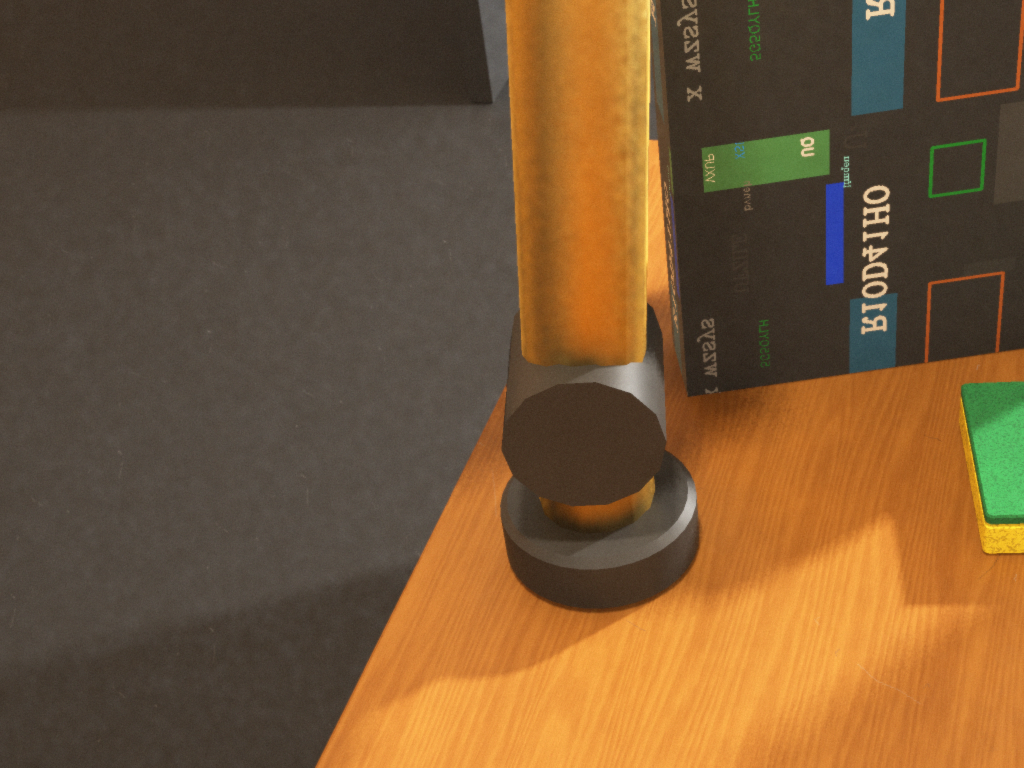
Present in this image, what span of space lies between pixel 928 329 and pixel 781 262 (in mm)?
101

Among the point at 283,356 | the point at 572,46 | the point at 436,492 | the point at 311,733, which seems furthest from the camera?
the point at 283,356

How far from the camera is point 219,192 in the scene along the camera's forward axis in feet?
8.11

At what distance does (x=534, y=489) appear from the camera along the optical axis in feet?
2.55

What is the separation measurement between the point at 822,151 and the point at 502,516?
248mm

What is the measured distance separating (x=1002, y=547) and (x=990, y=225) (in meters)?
0.18

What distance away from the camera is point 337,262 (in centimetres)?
228.3

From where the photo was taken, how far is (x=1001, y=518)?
799 millimetres

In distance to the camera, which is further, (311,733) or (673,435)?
(311,733)

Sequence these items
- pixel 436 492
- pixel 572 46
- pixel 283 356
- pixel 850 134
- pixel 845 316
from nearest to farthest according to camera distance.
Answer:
pixel 572 46 → pixel 850 134 → pixel 845 316 → pixel 436 492 → pixel 283 356

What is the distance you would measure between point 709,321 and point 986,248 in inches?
6.03

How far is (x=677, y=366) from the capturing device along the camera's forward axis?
0.96 m

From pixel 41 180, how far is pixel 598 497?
1.98 meters

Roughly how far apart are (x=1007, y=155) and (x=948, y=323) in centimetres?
10.7

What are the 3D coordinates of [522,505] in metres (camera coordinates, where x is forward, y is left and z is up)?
(0.832, -0.005, -0.061)

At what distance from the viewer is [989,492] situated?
0.81 m

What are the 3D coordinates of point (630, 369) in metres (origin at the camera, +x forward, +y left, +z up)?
(0.752, -0.054, 0.007)

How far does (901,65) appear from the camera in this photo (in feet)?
2.69

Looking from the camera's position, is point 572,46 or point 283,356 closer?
point 572,46

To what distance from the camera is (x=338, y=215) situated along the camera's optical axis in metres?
2.38

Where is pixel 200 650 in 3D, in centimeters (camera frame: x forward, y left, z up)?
(173.4, 32.6, -27.9)

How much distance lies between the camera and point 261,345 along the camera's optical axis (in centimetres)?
215.1

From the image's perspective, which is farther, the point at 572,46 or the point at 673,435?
the point at 673,435
